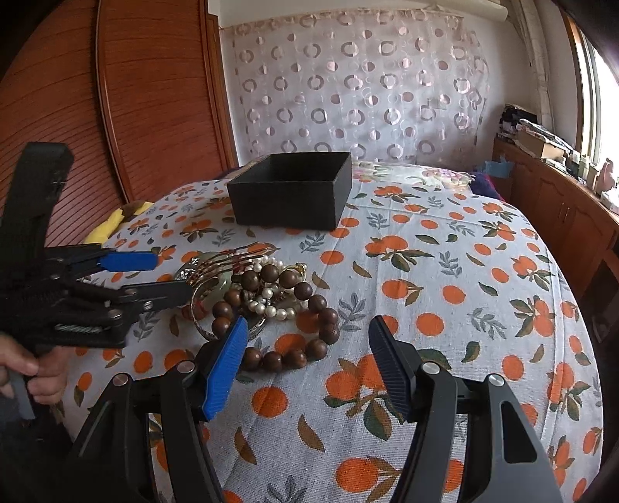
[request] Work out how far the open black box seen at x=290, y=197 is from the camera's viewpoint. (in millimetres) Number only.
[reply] 241
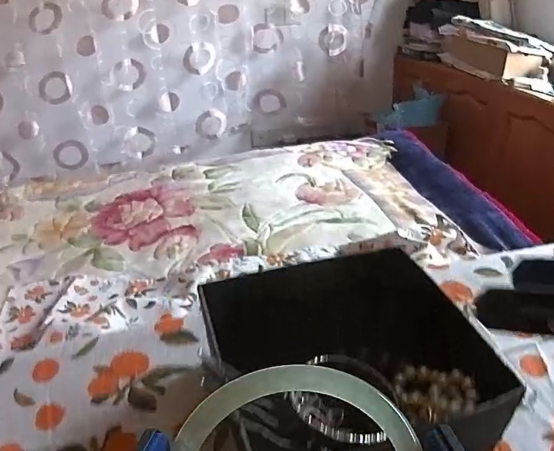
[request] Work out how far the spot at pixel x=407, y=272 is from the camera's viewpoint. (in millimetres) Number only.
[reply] 257
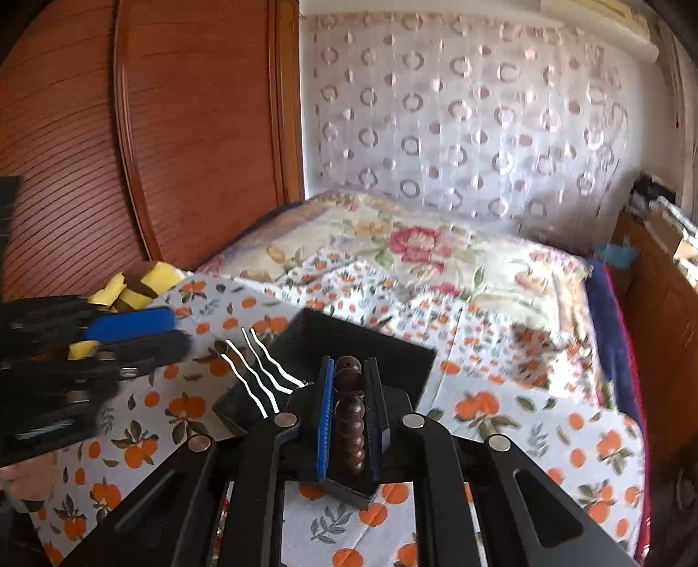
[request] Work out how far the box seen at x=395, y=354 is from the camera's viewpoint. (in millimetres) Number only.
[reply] 222
